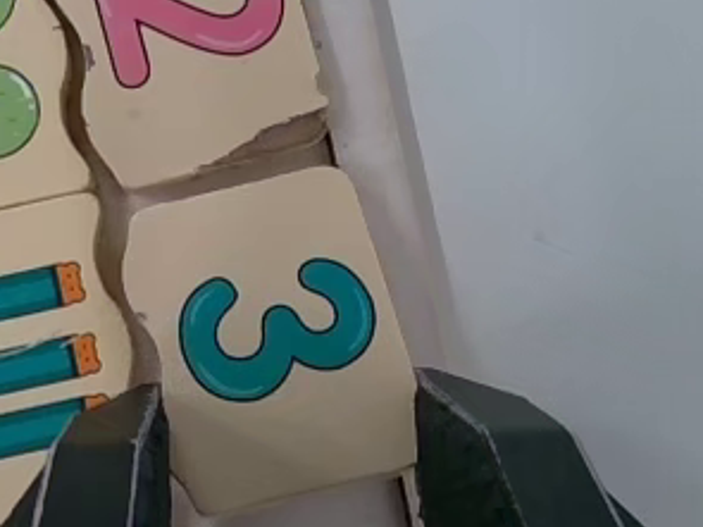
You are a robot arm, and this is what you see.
Comparing how far the point at (65, 10) and the point at (110, 461) are from the camera, the nearer is the point at (110, 461).
In this image, the depth of the point at (284, 110) is roughly 11cm.
The distance separating the point at (65, 10) and the point at (41, 184) is roughly 2cm.
The point at (41, 184) sits 10cm from the camera.
Relative to the camera, the point at (1, 249) sits at a depth of 10cm.
The point at (110, 461) lies at a distance from the point at (315, 287) of about 3cm.
The z-distance from the camera to the point at (315, 287) is 10cm.
In camera coordinates, the point at (496, 358) has a depth of 12cm.
